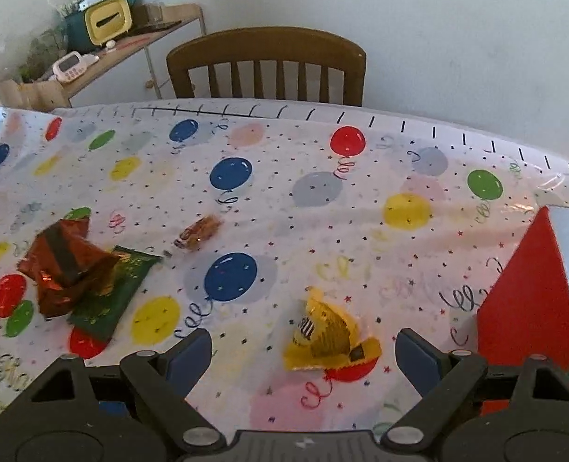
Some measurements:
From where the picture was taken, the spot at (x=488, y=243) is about 0.252 m away.
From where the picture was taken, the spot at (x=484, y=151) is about 0.338 m away.
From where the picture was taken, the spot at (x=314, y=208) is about 0.297 m away.
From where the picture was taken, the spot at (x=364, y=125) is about 0.380 m away.
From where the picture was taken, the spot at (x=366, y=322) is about 0.219 m away.
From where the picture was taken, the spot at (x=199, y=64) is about 0.693 m away.
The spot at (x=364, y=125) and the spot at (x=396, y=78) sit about 0.685 m from each other.
